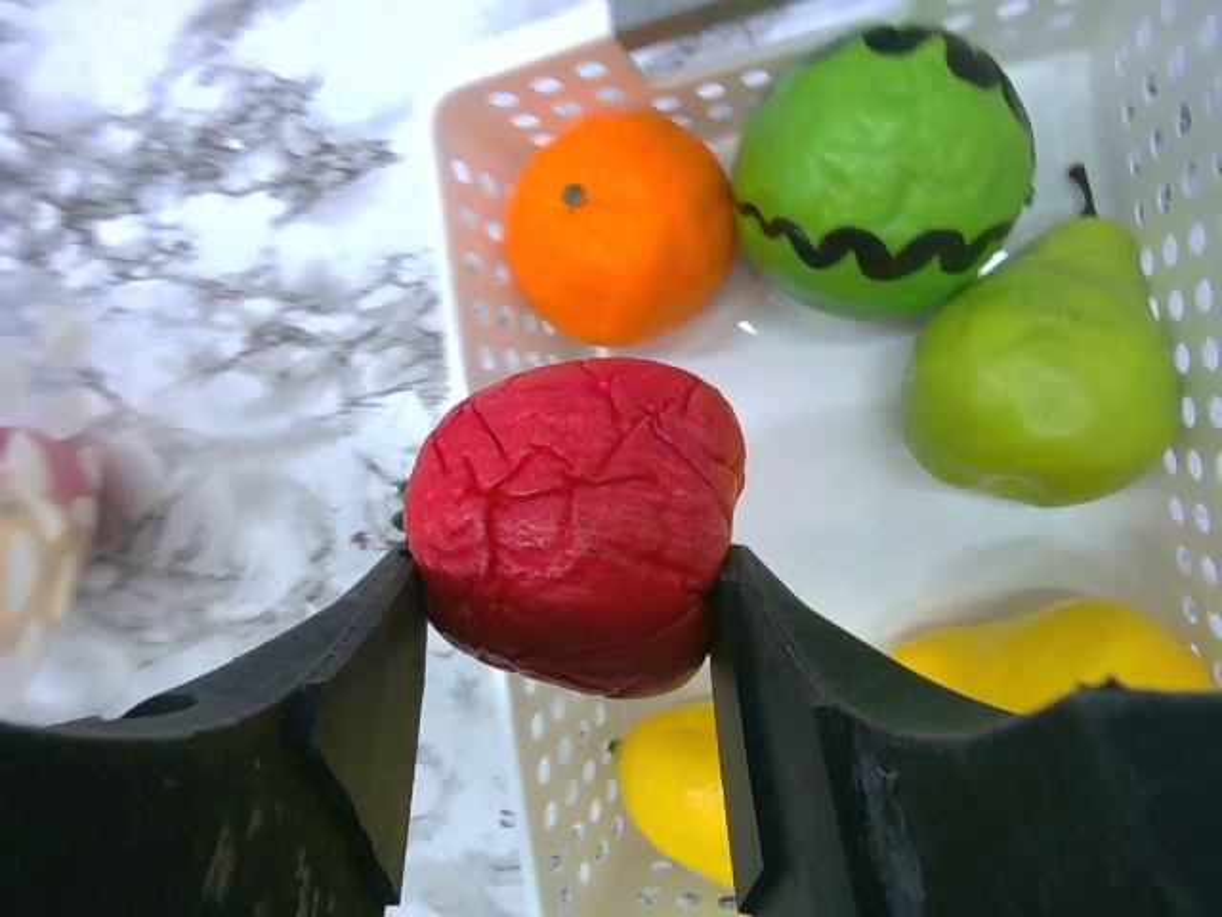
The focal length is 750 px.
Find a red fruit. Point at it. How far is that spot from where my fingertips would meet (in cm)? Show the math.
Where the fingertips would meet: pixel (587, 562), depth ≈ 14.9 cm
Red fruit: pixel (575, 491), depth ≈ 12.0 cm
Ahead = object depth - fingertip depth = 12.0 - 14.9 = -2.9 cm
Right of the fingertips ≈ -0.1 cm
Down from the fingertips ≈ -1.5 cm
Distance = √(ahead² + right² + down²) = √((-2.9)² + (-0.1)² + (-1.5)²) = 3.3 cm
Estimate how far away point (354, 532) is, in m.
0.344
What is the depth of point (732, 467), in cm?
13.6
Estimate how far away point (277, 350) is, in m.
0.350
